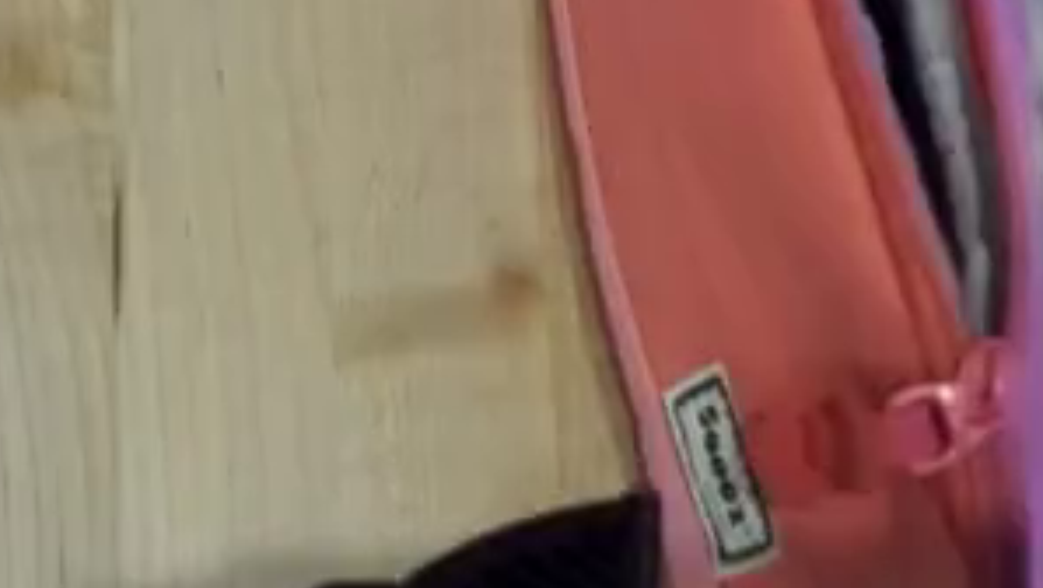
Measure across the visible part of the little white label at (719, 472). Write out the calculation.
True size ≈ 3.7 cm
Endpoints: (690, 377), (748, 568)
Apparent size = sqrt((748 - 690)^2 + (568 - 377)^2) = 200 px
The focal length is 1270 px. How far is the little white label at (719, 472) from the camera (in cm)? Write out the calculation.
Distance = focal length * true size / apparent size = 1270 * 3.7 / 200 = 23.5 cm
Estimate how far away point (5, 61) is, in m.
0.280
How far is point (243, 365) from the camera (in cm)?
27.1
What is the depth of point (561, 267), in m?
0.282
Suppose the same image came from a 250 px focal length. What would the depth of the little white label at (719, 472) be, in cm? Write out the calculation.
Distance = focal length * true size / apparent size = 250 * 3.7 / 200 = 4.6 cm
